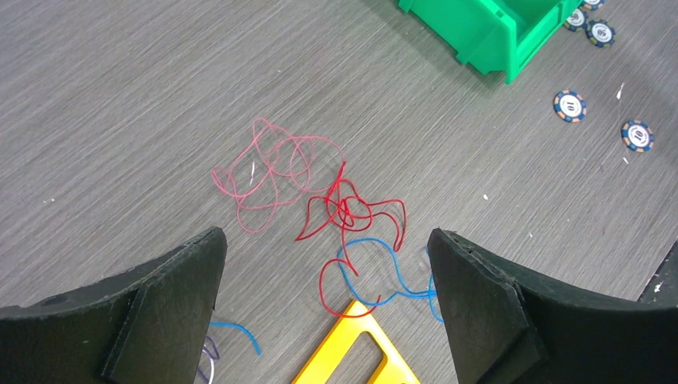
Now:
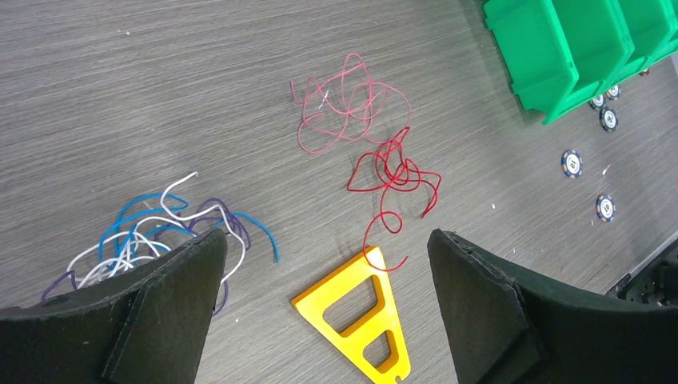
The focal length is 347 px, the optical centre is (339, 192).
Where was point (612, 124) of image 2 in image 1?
[606, 37]
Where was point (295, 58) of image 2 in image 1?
[210, 146]
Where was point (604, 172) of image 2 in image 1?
[618, 95]
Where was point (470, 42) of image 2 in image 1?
[391, 36]
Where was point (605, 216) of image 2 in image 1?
[640, 145]
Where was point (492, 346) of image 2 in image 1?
on the gripper
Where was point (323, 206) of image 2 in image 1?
[289, 278]
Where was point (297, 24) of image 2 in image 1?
[201, 113]
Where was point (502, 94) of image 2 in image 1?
[450, 71]
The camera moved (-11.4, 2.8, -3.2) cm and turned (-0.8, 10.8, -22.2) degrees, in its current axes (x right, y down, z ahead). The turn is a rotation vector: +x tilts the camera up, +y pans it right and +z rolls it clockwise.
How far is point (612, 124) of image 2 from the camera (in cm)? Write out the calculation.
In image 1: (606, 37)
Lens distortion: small
Without the rotation = (606, 37) rotated by (0.8, -10.8, 22.2) degrees = (549, 138)
Parallax in x = 549 − 612 = -63 px
Pixels from centre = 549 − 339 = 210 px
Depth = (focal length × move right − pixels from centre × move ahead) ÷ parallax = (347 × (-11.4) − 210 × (-3.2)) ÷ (-63) = (-3955.8 − (-672)) ÷ (-63) = -3283.8 ÷ (-63) = 52.1 cm
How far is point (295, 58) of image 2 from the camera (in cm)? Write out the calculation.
In image 1: (210, 146)
Lens distortion: small
Without the rotation = (210, 146) rotated by (0.8, -10.8, 22.2) degrees = (162, 74)
Parallax in x = 162 − 295 = -133 px
Pixels from centre = 162 − 339 = -177 px
Depth = (focal length × move right − pixels from centre × move ahead) ÷ parallax = (347 × (-11.4) − (-177) × (-3.2)) ÷ (-133) = (-3955.8 − 566.4) ÷ (-133) = -4522.2 ÷ (-133) = 34.0 cm
